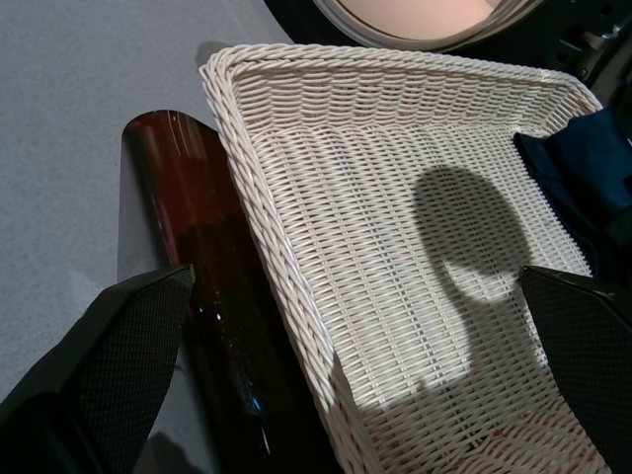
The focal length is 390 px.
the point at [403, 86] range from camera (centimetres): 33.5
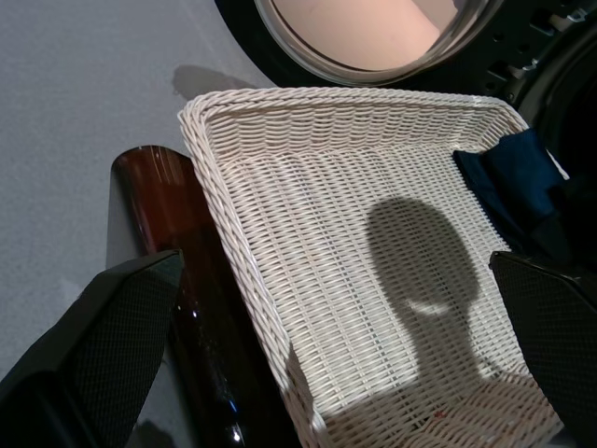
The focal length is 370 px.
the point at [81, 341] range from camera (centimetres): 6.5
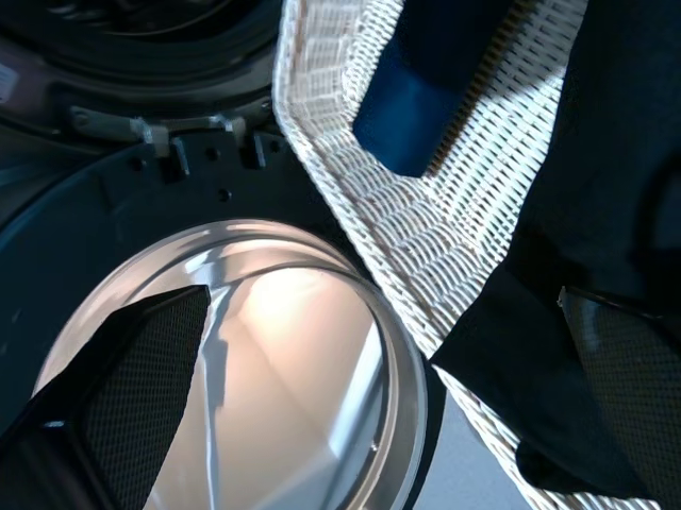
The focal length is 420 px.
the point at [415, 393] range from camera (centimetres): 31.8
